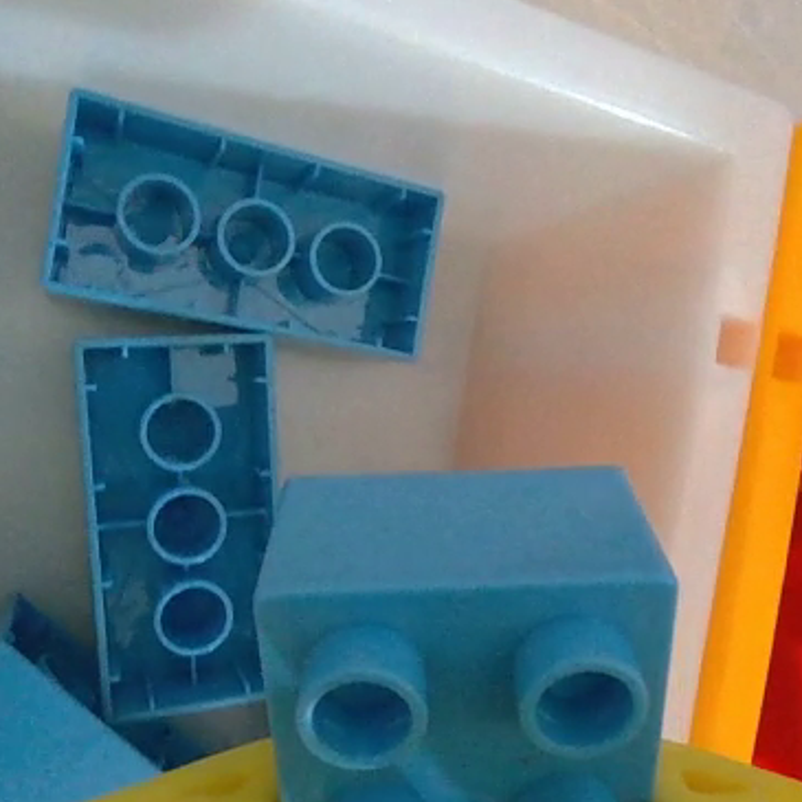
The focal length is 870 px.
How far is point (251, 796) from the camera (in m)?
0.075
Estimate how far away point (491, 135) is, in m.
0.123
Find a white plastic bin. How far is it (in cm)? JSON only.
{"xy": [609, 176], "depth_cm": 12.7}
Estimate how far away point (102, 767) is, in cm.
13.5
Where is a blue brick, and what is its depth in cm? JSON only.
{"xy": [466, 627], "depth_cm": 6.6}
